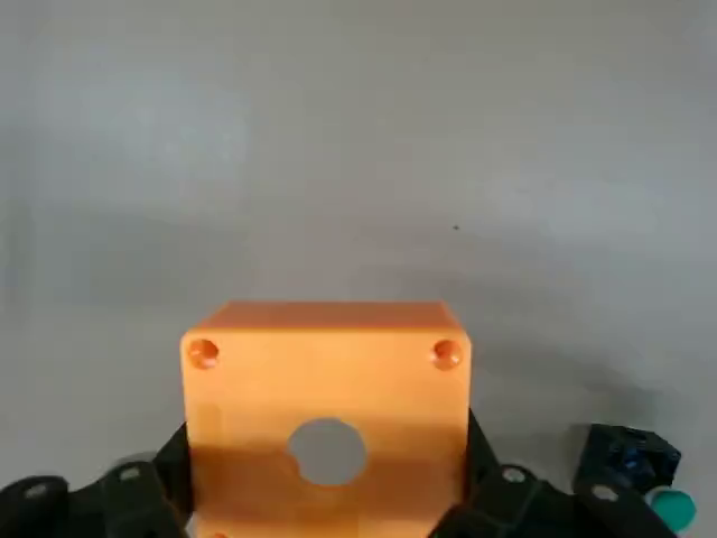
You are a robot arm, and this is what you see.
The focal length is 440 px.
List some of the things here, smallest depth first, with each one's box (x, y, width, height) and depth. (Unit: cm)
1. teal round cap: [649, 489, 48, 43], 35.5 cm
2. black plastic cube: [574, 424, 107, 70], 39.0 cm

